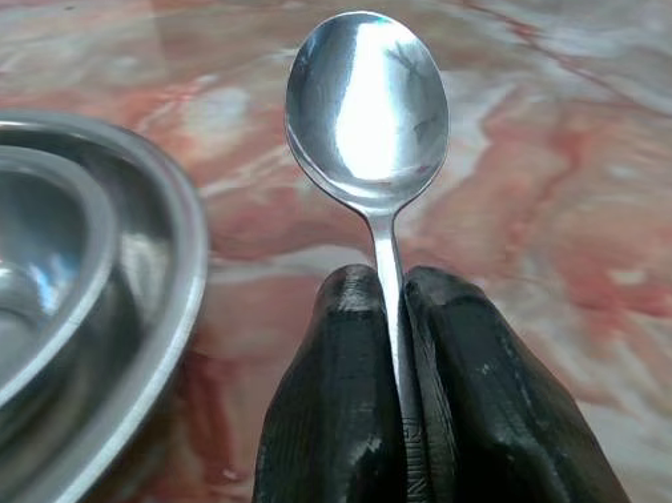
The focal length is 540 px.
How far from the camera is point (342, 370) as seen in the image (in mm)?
65

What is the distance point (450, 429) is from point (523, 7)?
0.392 m

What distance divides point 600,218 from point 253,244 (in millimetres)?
124

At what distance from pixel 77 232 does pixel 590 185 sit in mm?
182

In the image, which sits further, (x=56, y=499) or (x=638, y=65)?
(x=638, y=65)

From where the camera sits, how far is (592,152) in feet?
0.748

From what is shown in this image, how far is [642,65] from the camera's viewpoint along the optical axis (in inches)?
11.90

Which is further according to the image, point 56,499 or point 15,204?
point 15,204

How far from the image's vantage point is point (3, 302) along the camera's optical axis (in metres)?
0.153

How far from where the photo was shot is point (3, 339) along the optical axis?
14.6cm

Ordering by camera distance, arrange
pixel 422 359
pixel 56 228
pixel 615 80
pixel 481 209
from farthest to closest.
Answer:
1. pixel 615 80
2. pixel 481 209
3. pixel 56 228
4. pixel 422 359

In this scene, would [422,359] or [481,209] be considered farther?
[481,209]

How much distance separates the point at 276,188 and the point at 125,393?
4.79 inches

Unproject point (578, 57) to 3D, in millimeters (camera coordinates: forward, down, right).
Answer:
(310, -112, 141)

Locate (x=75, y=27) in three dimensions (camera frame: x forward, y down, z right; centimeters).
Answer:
(34.9, -14.7, -17.1)

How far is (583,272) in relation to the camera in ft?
0.561

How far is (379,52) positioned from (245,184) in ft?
0.308

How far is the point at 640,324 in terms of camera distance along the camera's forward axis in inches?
6.10

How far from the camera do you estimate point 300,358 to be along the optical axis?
0.239 ft

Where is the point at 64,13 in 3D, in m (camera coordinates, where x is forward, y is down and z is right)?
(0.371, -0.166, -0.190)

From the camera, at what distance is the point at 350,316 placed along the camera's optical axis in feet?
0.245

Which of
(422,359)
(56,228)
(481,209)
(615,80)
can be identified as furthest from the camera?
(615,80)

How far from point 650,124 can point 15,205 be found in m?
0.260
